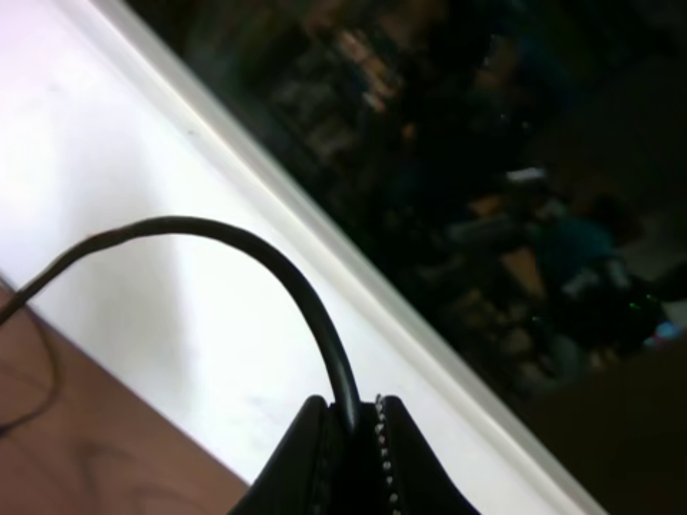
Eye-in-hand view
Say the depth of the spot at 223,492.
~66.1 centimeters
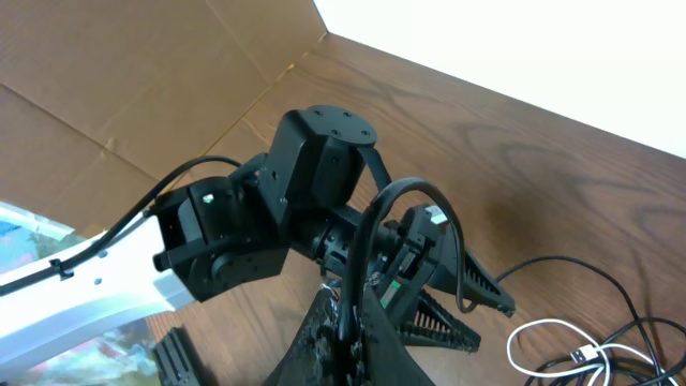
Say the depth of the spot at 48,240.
~78.7 centimeters
